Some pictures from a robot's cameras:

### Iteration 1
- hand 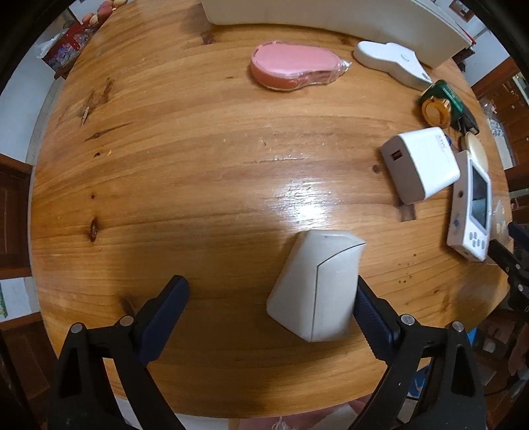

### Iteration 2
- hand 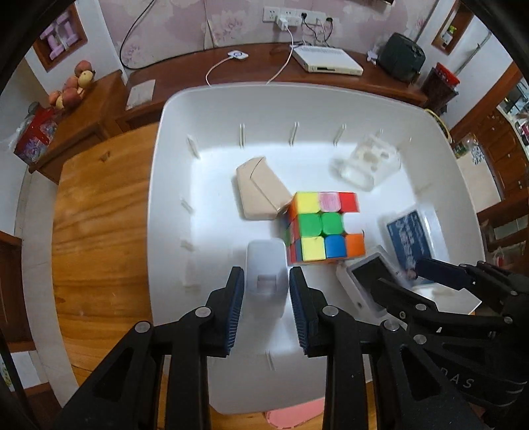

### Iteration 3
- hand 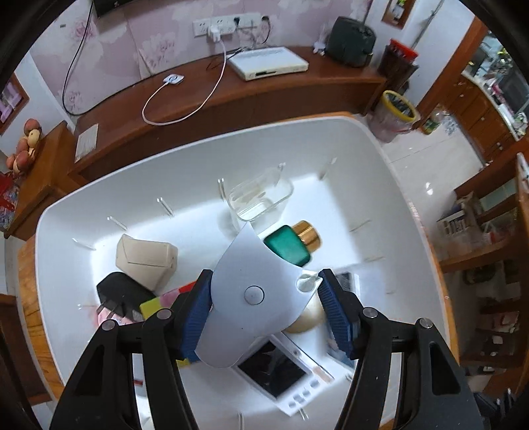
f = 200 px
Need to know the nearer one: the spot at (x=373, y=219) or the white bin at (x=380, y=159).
The nearer one is the white bin at (x=380, y=159).
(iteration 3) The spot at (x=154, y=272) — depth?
15.3 cm from the camera.
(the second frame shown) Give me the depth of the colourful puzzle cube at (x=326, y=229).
I'd say 14.6 cm.
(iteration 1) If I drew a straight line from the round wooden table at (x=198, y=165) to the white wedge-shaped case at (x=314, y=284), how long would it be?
Estimated: 9.4 cm.
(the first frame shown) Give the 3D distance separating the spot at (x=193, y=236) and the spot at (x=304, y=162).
Just about 8.0 cm.
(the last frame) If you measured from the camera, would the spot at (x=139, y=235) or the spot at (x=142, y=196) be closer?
That would be the spot at (x=142, y=196).
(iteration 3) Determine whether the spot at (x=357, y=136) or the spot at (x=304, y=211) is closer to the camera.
That would be the spot at (x=357, y=136).
